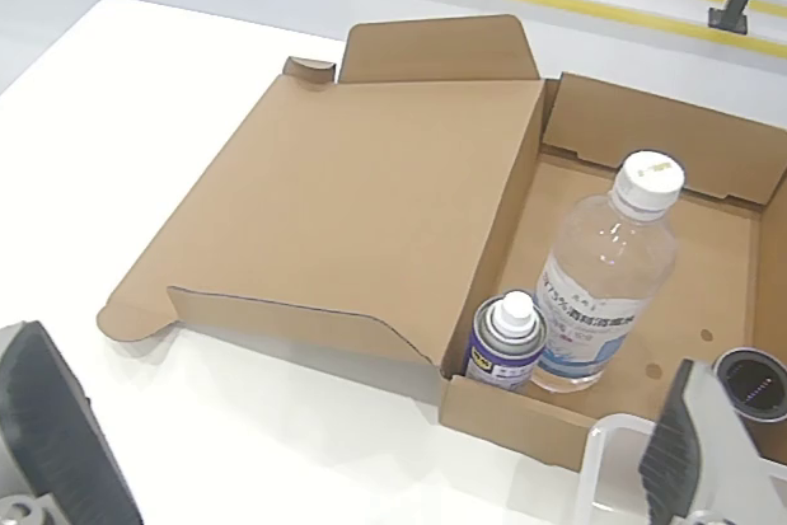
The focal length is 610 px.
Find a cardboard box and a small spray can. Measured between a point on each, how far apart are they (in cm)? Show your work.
Cardboard box: pixel (360, 212), depth ≈ 46.9 cm
Small spray can: pixel (507, 333), depth ≈ 33.9 cm
Difference across the image ≈ 12.4 cm
Depth difference = 46.9 − 33.9 = 13.0 cm
Distance = √(difference across the image² + depth difference²) = √(12.4² + 13.0²) = 18.0 cm
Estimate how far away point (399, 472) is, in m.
0.403
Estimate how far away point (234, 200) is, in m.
0.513
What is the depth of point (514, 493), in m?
0.396
